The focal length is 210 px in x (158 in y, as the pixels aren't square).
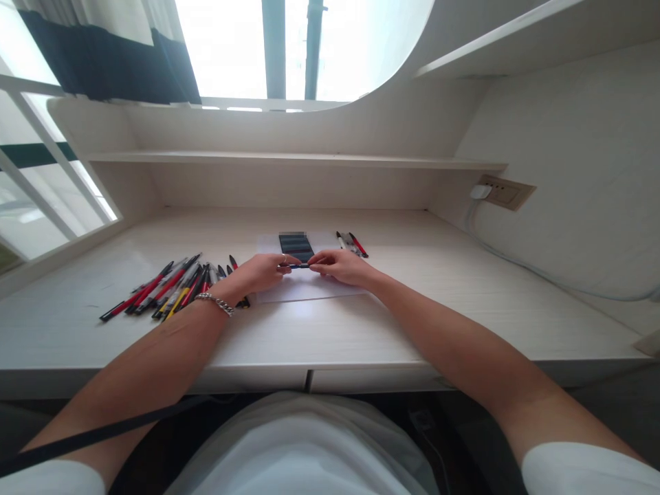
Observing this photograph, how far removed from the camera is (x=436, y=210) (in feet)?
2.891

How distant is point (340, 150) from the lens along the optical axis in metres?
0.687

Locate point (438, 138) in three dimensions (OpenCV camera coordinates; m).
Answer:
(0.299, -0.410, 0.649)

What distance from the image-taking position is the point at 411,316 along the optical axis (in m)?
0.308

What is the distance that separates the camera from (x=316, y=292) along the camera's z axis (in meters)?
0.391

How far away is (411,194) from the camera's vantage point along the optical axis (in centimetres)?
90.7

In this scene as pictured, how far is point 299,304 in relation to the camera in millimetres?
364

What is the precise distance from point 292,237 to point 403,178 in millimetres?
602

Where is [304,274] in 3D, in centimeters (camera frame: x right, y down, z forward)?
(-5.5, 7.4, 44.4)

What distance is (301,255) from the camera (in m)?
0.503

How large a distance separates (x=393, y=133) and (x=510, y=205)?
0.405 meters

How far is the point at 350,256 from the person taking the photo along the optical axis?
378 millimetres

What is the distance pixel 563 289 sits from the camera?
1.641 feet

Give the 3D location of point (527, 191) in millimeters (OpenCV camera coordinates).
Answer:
(450, -173, 561)
